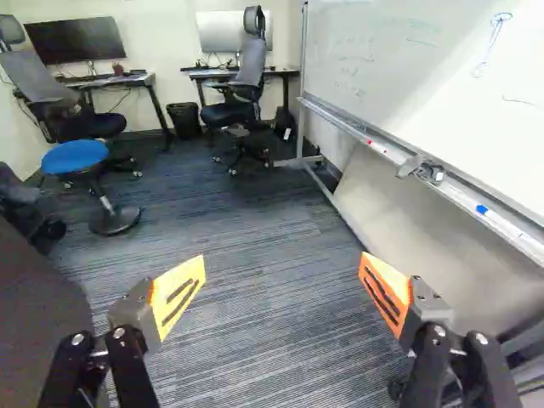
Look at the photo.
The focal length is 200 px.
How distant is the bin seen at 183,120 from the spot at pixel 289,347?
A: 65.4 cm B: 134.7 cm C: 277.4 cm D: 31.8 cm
C
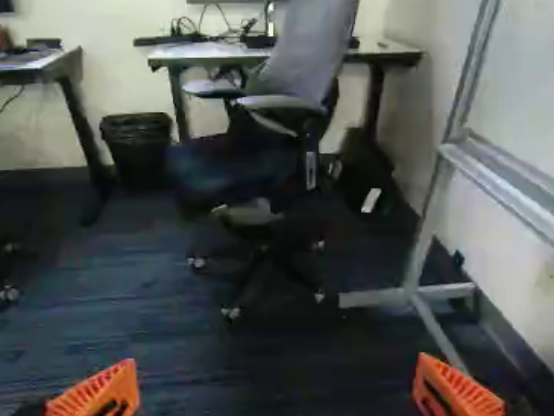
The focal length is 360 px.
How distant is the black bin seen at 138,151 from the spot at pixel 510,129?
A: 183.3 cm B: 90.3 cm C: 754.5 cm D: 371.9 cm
A
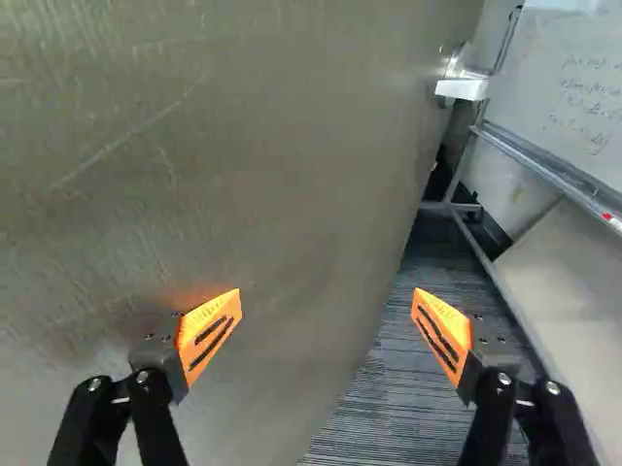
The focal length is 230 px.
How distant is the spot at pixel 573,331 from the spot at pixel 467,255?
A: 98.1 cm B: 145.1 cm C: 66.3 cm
C
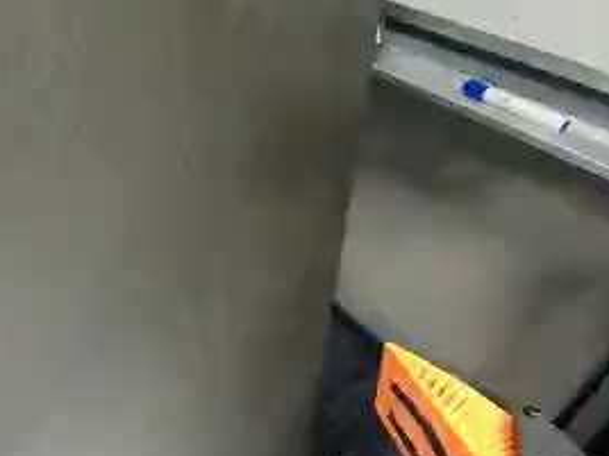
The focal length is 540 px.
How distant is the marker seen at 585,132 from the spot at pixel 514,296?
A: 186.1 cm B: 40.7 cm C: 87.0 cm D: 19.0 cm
B
